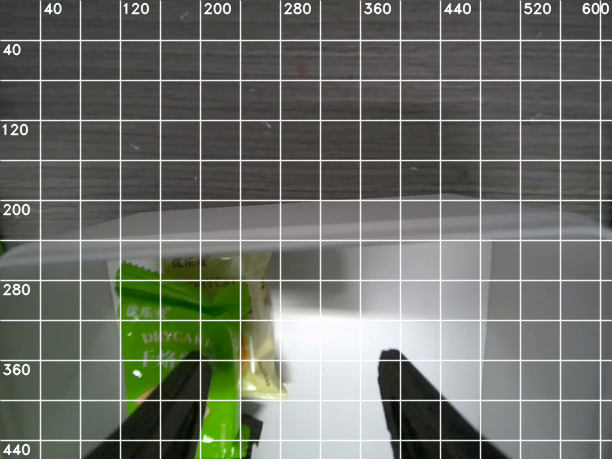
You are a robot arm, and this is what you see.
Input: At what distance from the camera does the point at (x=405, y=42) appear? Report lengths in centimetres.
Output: 10.7
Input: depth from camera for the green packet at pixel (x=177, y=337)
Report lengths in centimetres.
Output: 9.1
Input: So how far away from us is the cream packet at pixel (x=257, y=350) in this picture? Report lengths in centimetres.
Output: 11.3
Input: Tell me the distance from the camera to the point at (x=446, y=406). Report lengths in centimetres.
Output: 7.2
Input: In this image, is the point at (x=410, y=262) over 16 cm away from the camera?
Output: nope
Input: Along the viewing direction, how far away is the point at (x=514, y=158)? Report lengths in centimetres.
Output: 11.9
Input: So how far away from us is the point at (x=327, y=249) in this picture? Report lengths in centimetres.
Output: 12.1
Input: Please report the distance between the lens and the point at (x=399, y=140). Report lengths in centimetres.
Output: 11.5
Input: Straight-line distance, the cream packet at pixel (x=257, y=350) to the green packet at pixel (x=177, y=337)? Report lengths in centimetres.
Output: 3.6
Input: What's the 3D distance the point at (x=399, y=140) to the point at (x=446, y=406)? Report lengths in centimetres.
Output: 9.1
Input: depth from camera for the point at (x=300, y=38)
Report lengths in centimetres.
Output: 10.4
